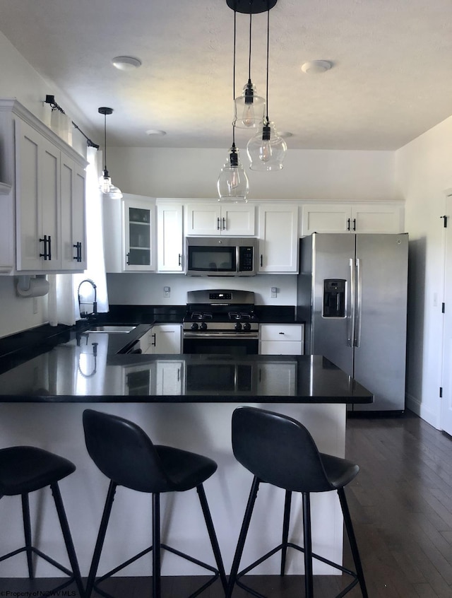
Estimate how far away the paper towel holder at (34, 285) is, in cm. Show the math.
Edges: (15, 286), (49, 286)
Physical size ~ 21.8 cm
Apparent size = 49 - 15 = 34 px
Focal length ~ 450 px
Depth = focal length * physical size / apparent size = 450 * 21.8 / 34 = 288.5 cm
